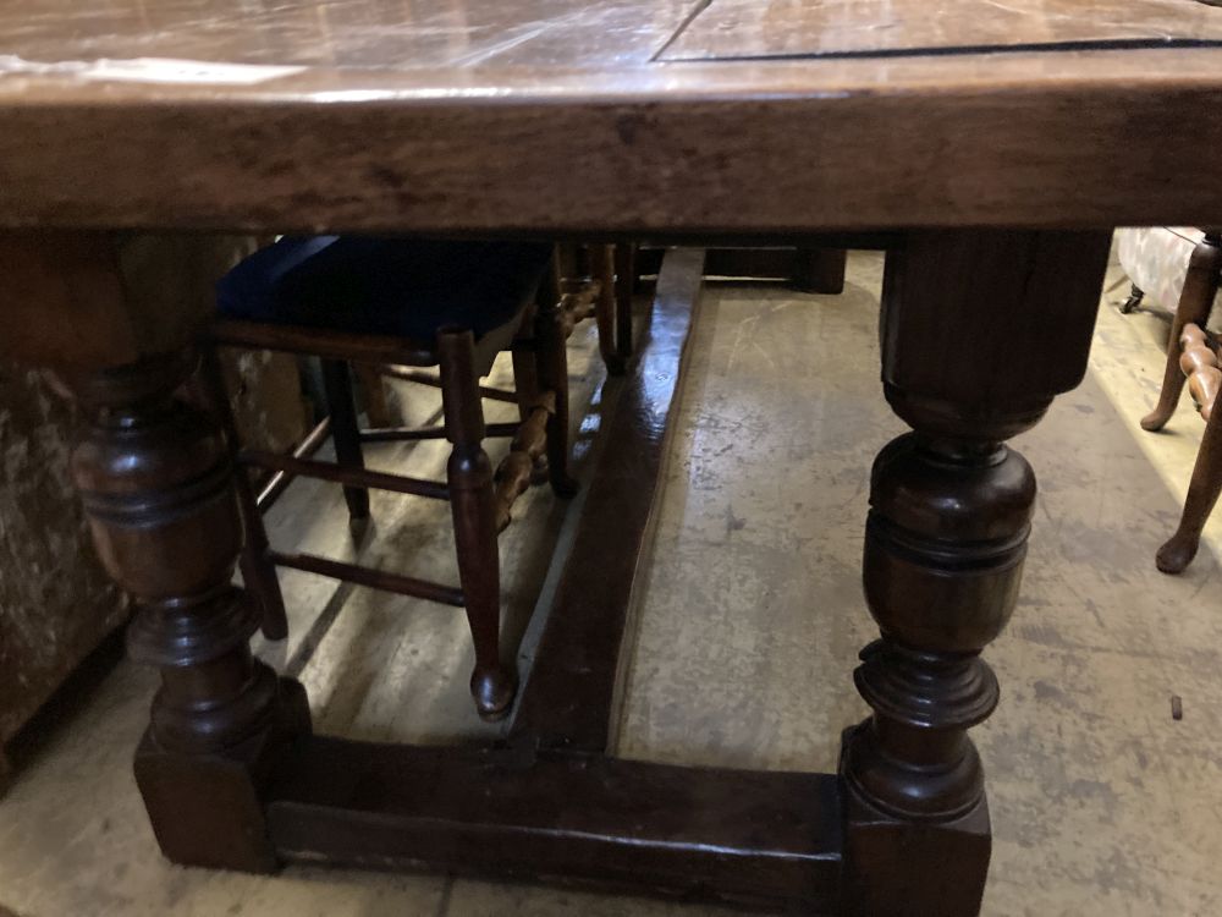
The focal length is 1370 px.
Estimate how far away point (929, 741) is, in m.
1.207
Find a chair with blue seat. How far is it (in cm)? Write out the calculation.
Location: (405, 331)
Edges: (353, 236), (500, 713)
Span in pixels = sqrt((500 - 353)^2 + (713 - 236)^2) = 499 px
Real span: about 52.6 cm
Depth = focal length * real span / span in pixels = 1370 * 52.6 / 499 = 144.4 cm
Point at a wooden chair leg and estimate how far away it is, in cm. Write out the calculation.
Location: (474, 521)
Edges: (449, 330), (493, 719)
Span in pixels = sqrt((493 - 449)^2 + (719 - 330)^2) = 391 px
Real span: about 40.6 cm
Depth = focal length * real span / span in pixels = 1370 * 40.6 / 391 = 142.3 cm
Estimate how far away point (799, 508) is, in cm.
194.1
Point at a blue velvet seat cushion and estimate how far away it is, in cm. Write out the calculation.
Location: (385, 285)
Edges: (216, 287), (541, 278)
Span in pixels = sqrt((541 - 216)^2 + (287 - 278)^2) = 325 px
Real span: about 33.8 cm
Depth = focal length * real span / span in pixels = 1370 * 33.8 / 325 = 142.5 cm
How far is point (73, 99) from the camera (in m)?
0.894
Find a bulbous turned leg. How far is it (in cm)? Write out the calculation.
Location: (186, 611)
Edges: (131, 366), (241, 868)
Span in pixels = sqrt((241 - 131)^2 + (868 - 366)^2) = 514 px
Real span: about 46.8 cm
Depth = focal length * real span / span in pixels = 1370 * 46.8 / 514 = 124.7 cm
